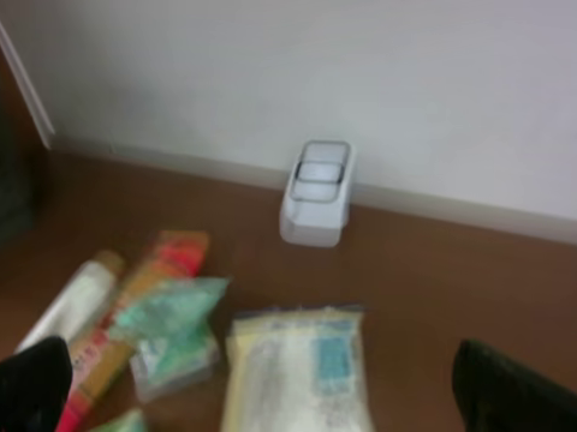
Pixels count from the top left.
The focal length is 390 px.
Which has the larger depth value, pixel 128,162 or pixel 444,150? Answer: Pixel 128,162 is further away.
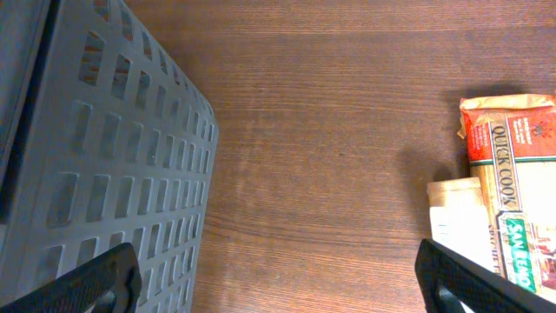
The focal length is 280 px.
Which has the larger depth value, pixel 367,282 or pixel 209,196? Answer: Pixel 209,196 is further away.
